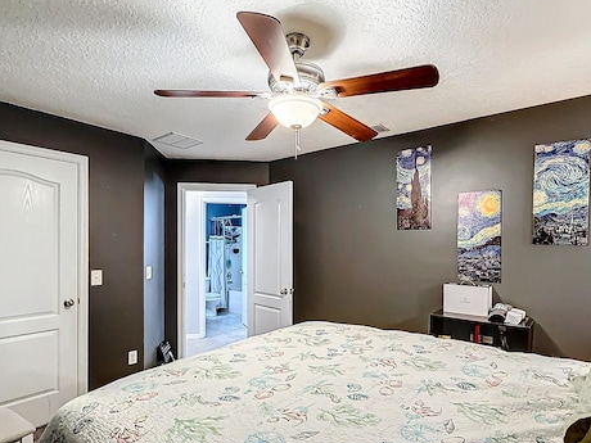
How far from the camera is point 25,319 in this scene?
2656 mm

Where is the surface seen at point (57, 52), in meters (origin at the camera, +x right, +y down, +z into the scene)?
(-1.19, -0.84, 1.98)

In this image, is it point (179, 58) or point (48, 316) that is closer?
point (179, 58)

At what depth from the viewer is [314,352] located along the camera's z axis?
181 centimetres

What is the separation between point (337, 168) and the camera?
379cm

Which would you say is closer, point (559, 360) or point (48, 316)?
point (559, 360)

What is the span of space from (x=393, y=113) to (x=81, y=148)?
2.44 meters

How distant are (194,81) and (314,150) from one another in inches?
73.0

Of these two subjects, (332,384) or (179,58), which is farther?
(179,58)

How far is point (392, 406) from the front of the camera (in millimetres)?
1176

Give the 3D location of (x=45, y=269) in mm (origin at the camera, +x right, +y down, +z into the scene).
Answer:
(-1839, 363, 2776)

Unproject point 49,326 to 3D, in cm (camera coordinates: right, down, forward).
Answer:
(-183, 80, 277)

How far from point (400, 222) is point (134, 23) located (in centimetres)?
244

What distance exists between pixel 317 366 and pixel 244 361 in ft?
1.11

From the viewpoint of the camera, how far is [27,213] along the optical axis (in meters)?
2.71

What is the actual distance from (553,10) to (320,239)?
8.77ft

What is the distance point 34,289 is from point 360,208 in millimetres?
2738

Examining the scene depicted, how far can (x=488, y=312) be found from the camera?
2643 millimetres

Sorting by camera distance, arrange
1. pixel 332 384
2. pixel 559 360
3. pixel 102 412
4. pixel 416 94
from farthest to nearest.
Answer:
pixel 416 94, pixel 559 360, pixel 332 384, pixel 102 412

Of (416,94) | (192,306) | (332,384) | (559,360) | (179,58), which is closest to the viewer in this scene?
(332,384)

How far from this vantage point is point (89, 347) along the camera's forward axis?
9.82 ft

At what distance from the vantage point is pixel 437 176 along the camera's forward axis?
3.11 metres

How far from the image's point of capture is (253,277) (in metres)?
4.12
